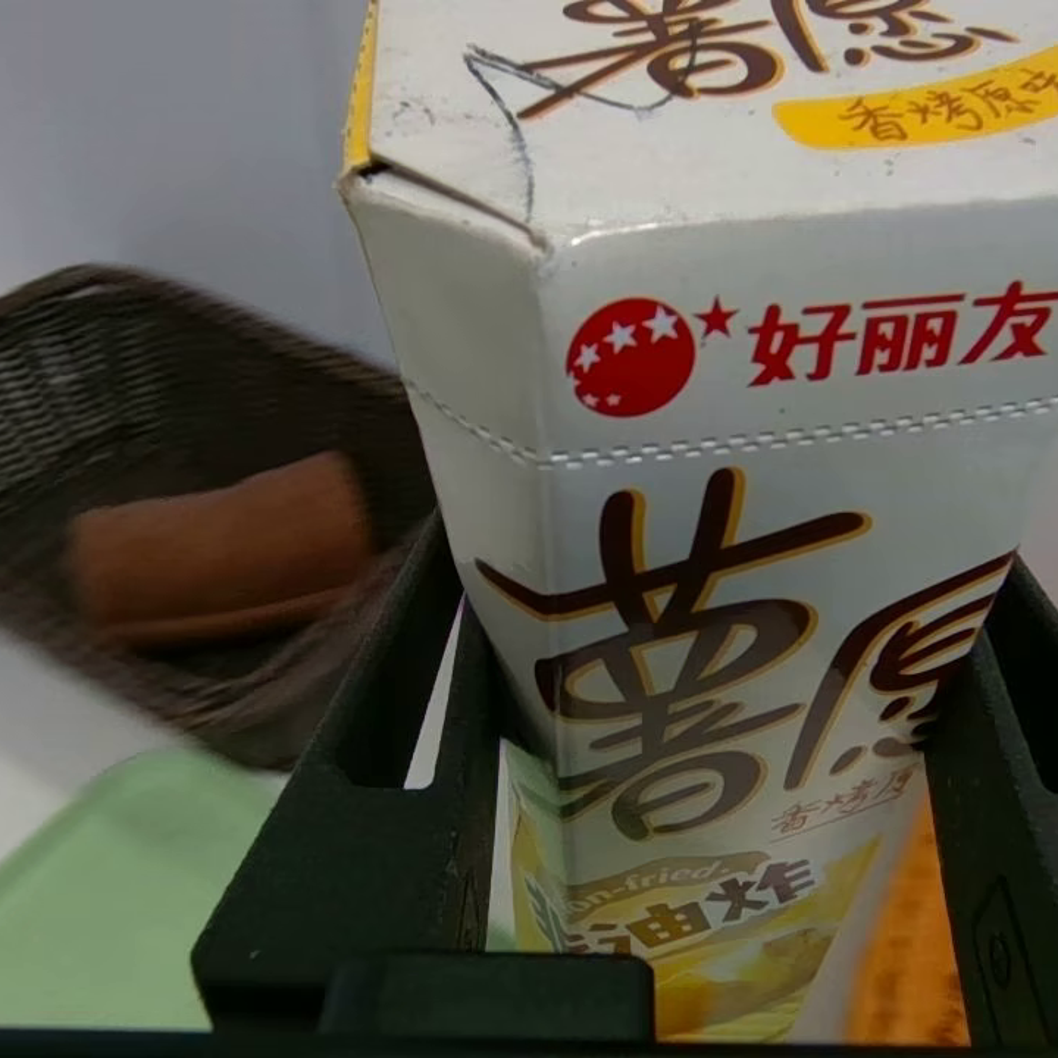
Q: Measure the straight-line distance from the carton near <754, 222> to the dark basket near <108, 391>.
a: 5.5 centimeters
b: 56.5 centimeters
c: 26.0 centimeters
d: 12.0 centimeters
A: b
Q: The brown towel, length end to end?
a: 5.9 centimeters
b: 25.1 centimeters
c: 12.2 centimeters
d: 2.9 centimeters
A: c
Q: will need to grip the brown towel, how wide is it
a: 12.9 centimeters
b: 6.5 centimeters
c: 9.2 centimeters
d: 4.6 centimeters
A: b
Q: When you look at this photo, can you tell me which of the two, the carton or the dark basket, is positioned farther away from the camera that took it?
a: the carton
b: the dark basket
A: b
